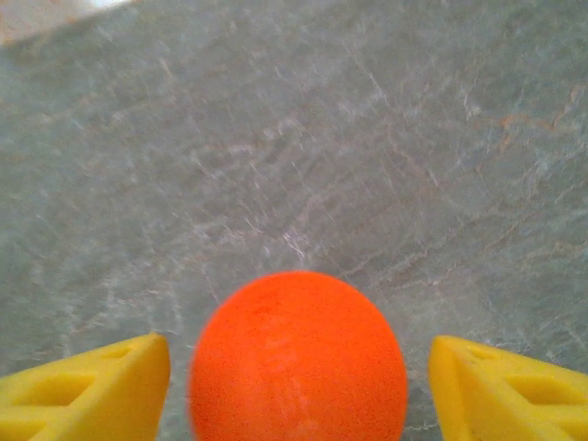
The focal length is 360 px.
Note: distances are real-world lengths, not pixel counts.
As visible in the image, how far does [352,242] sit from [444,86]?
128mm

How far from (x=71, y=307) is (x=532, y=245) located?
0.269 m

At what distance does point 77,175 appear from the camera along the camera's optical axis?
27.1 centimetres

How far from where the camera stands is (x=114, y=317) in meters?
0.216

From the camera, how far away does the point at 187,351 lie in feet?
0.652

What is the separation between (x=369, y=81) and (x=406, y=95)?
0.029 m

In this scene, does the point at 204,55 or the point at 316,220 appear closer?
the point at 316,220

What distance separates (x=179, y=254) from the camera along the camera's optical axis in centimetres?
22.6

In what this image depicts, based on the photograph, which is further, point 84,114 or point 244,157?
point 84,114

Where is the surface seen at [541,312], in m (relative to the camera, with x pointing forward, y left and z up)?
(0.173, -0.120, -0.045)

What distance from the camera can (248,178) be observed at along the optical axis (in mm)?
240

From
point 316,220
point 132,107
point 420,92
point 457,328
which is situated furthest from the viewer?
point 132,107

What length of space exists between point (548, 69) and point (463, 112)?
0.064m

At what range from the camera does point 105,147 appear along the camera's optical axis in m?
0.278

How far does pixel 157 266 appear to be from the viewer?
225 millimetres

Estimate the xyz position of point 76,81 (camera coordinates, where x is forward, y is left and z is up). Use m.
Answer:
(0.320, 0.193, 0.123)

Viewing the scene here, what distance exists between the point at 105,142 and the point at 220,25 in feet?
0.466

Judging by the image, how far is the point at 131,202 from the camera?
25.0 cm

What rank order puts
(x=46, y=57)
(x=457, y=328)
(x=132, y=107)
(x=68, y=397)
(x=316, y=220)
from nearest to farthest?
(x=68, y=397)
(x=457, y=328)
(x=316, y=220)
(x=132, y=107)
(x=46, y=57)

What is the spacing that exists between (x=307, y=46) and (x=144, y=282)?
21.1cm

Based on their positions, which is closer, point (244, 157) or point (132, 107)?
point (244, 157)

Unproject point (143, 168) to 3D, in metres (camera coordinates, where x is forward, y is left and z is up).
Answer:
(0.261, 0.109, 0.038)

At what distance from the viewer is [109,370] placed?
0.072 m
